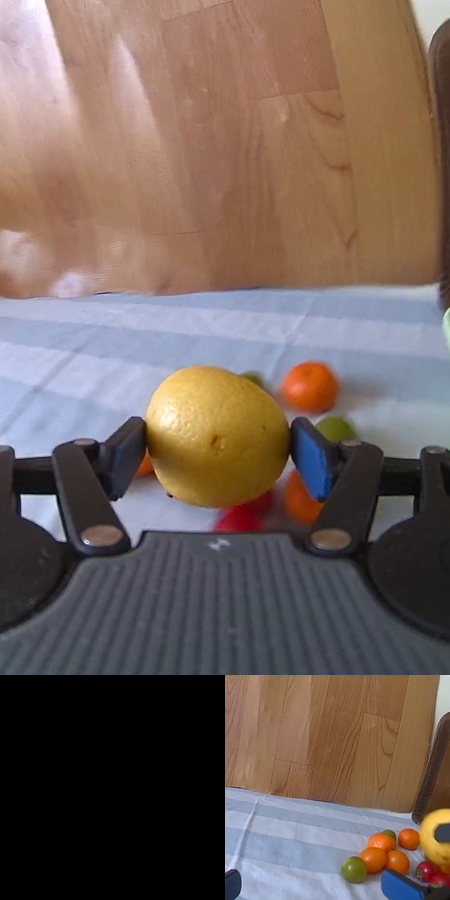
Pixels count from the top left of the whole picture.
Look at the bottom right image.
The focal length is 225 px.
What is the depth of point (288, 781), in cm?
50.3
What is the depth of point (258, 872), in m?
0.214
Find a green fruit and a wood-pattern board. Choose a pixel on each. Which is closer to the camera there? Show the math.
Green fruit: at (354, 869), depth ≈ 22.2 cm
Wood-pattern board: at (278, 703), depth ≈ 44.1 cm
Depths: 22.2 < 44.1
Answer: green fruit
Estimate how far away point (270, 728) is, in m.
0.461
